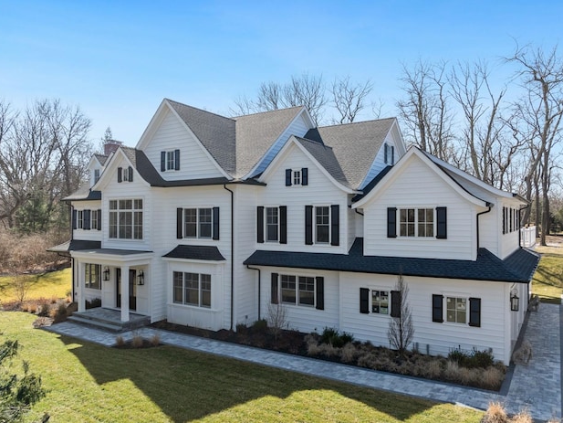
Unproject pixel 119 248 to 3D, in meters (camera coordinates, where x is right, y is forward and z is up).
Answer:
(-8.19, 19.61, -1.89)

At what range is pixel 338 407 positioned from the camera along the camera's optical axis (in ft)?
32.1

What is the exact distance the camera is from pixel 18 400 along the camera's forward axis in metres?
5.55

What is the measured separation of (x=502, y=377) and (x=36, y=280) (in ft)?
102

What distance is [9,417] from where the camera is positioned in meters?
4.75

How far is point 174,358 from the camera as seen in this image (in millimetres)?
13542

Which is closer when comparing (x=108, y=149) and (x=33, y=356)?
(x=33, y=356)

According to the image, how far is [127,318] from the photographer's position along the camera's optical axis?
17.6 metres

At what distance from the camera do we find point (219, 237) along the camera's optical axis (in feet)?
57.9

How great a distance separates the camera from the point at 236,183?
16973 millimetres

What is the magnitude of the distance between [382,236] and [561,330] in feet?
31.7

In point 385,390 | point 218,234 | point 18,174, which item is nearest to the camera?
point 385,390

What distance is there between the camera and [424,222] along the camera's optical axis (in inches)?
565

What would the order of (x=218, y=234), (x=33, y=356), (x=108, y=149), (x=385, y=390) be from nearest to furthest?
(x=385, y=390), (x=33, y=356), (x=218, y=234), (x=108, y=149)

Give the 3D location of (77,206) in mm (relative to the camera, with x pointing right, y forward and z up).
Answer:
(-12713, 24034, 345)

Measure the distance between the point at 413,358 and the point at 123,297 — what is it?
12.5 metres

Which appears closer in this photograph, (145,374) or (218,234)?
(145,374)

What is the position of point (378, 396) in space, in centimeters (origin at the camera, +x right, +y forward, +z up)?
(262, 1053, -500)

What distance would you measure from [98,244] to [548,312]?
2494 centimetres

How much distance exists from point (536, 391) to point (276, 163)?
483 inches

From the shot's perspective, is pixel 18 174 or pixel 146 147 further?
pixel 18 174

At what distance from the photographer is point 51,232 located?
120 feet

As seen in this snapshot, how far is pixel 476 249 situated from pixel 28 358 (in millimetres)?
15999
